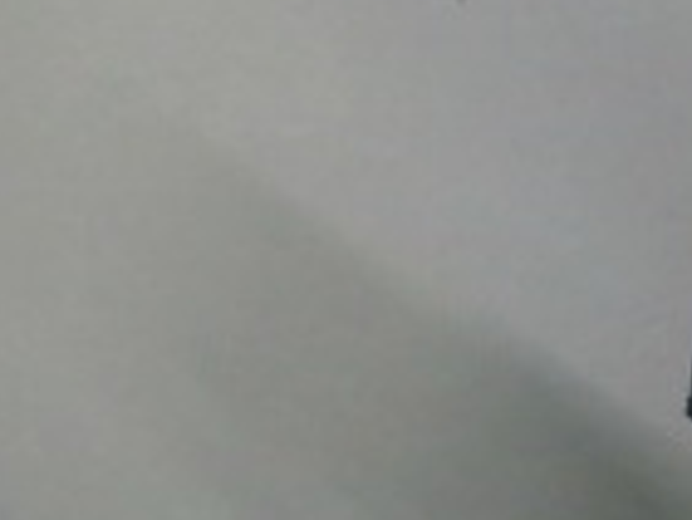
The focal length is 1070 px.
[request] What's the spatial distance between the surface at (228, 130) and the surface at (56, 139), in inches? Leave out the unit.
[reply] 1.1
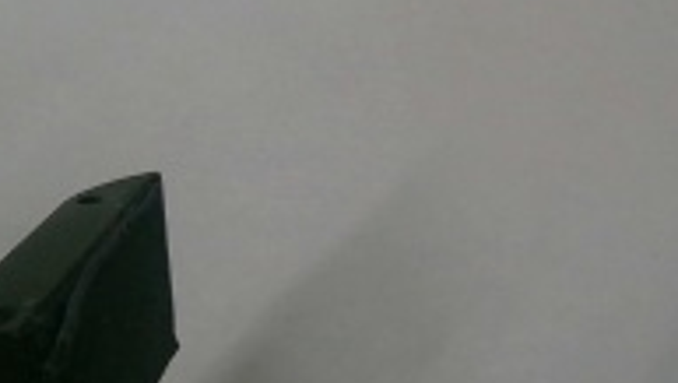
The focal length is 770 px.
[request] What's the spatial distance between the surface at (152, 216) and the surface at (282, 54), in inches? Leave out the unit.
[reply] 3.6
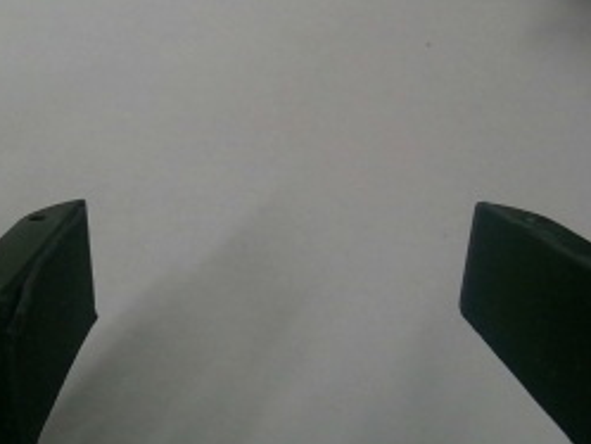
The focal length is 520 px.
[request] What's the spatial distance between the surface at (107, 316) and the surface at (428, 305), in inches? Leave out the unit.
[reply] 3.8
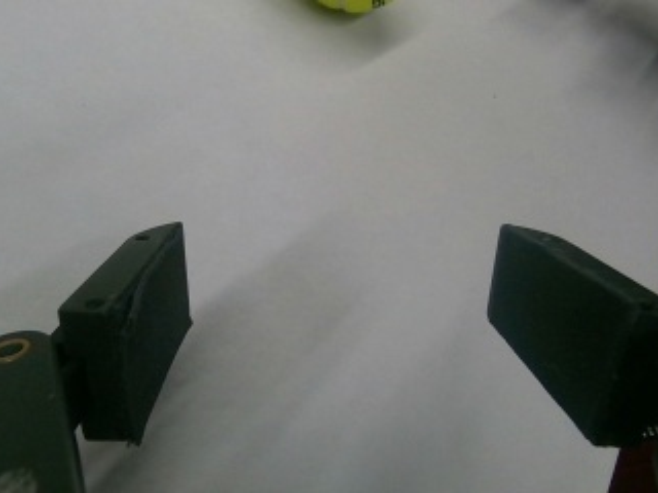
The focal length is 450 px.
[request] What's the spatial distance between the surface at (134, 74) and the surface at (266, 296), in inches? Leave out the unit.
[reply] 3.7
